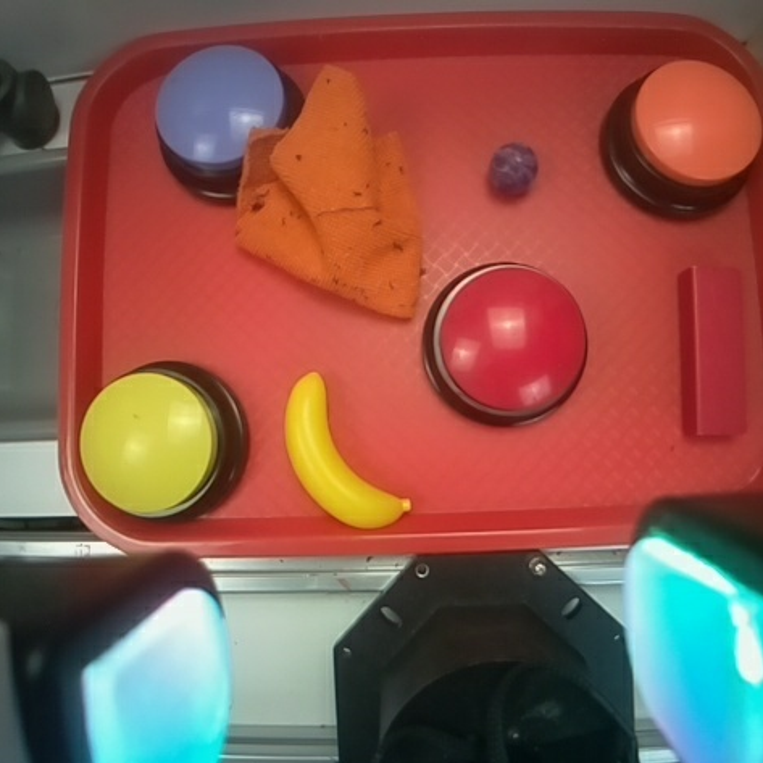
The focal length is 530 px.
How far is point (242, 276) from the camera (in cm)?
29.5
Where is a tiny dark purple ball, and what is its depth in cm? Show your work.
Location: (512, 171)
Edge pixels: (501, 198), (523, 144)
Size in the image = sqrt((523 - 501)^2 + (198 - 144)^2) = 58 px
Physical size: about 2.9 cm
Distance from the camera = focal length * physical size / size in the image = 530 * 2.9 / 58 = 26.5 cm
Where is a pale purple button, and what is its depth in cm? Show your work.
Location: (221, 102)
Edge pixels: (172, 172), (263, 55)
Size in the image = sqrt((263 - 172)^2 + (172 - 55)^2) = 148 px
Physical size: about 8.2 cm
Distance from the camera = focal length * physical size / size in the image = 530 * 8.2 / 148 = 29.4 cm
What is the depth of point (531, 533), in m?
0.273
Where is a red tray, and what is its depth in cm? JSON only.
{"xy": [584, 486], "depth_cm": 28.8}
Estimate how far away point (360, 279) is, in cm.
27.3
